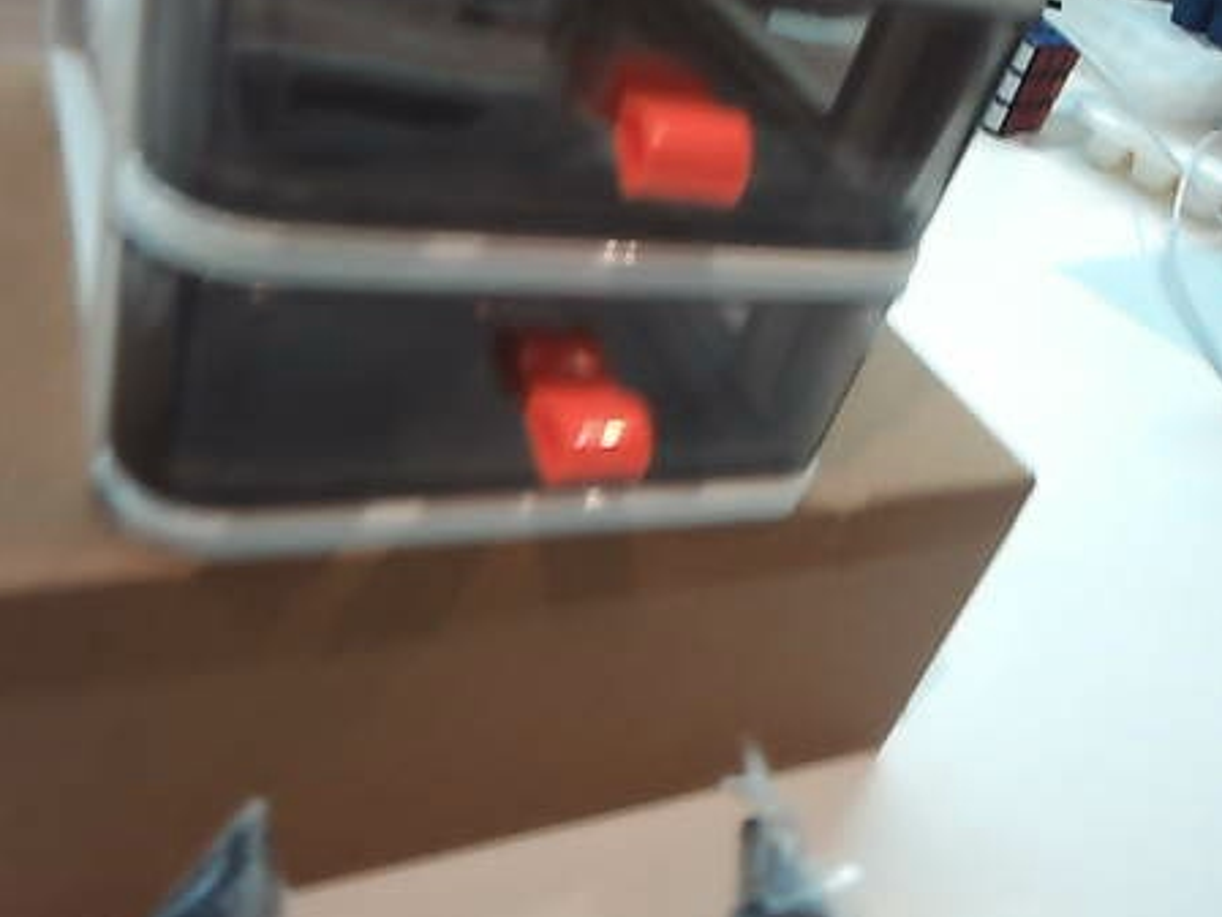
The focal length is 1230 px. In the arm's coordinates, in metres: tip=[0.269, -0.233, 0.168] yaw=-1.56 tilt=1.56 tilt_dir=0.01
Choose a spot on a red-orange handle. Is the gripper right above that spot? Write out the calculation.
Red-orange handle: pixel (583, 434)
Where the gripper would land: below the image
Offset right in the image ~ 0.008 m
Offset up in the image ~ 0.097 m
Image right, in the arm's axes = (cos(yaw), sin(yaw)) = (cos(-1.56), sin(-1.56)) = (0.011, -1.000)
Image up, in the arm's axes = (-sin(yaw), cos(yaw)) = (1.000, 0.011)
Move = offset right * image right + offset up * image up = 0.008 * (0.011, -1.000) + 0.097 * (1.000, 0.011) = (0.097, -0.007) m
Goal = tip + move = (0.269, -0.233) + (0.097, -0.007) = (0.366, -0.240) m
Length of the move = sqrt(0.097**2 + (-0.007)**2) = 0.097 m
Lined up (within 0.02 m)? 0.097 >= 0.02, so no
